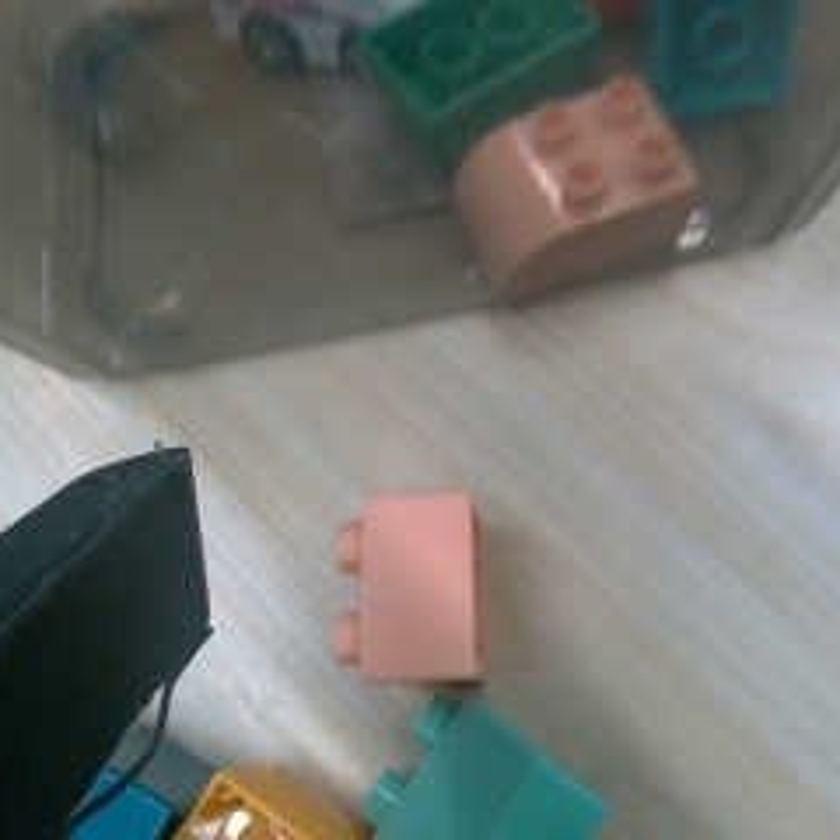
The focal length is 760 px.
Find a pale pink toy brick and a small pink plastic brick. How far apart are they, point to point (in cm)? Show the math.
Pale pink toy brick: at (558, 162), depth: about 13.1 cm
Small pink plastic brick: at (407, 638), depth: about 12.6 cm
Gap in the image plane: about 8.5 cm
Depth gap = 13.1 - 12.6 = 0.5 cm
Distance = sqrt(gap in the image plane^2 + depth gap^2) = sqrt(8.5^2 + 0.5^2) = 8.5 cm
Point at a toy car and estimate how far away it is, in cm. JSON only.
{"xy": [285, 36], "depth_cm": 9.3}
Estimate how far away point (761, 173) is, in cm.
15.1
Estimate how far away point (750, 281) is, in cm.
18.2
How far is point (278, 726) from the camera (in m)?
0.152
